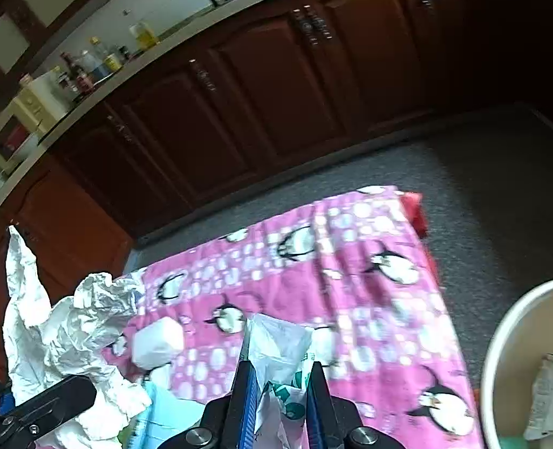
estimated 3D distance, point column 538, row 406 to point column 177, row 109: 135.0 cm.
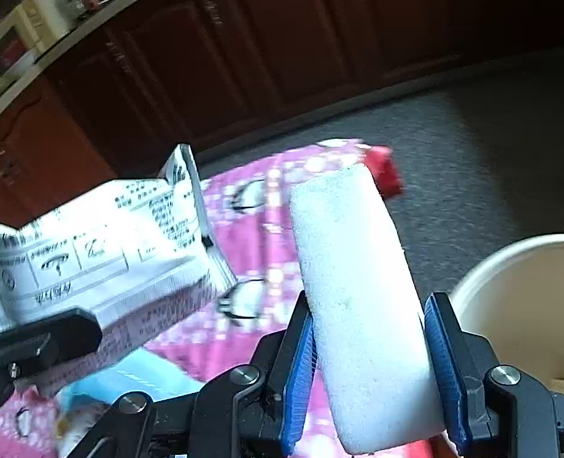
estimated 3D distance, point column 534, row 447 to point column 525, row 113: 127.6 cm.
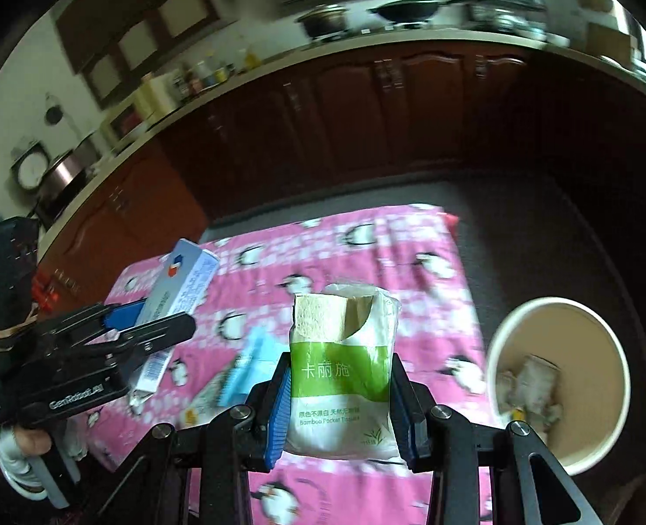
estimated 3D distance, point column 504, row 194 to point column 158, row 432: 143.3 cm.
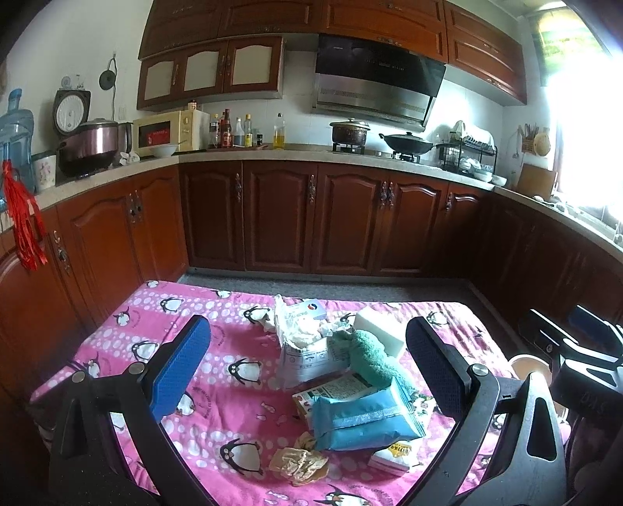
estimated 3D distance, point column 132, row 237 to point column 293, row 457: 102.6 cm.
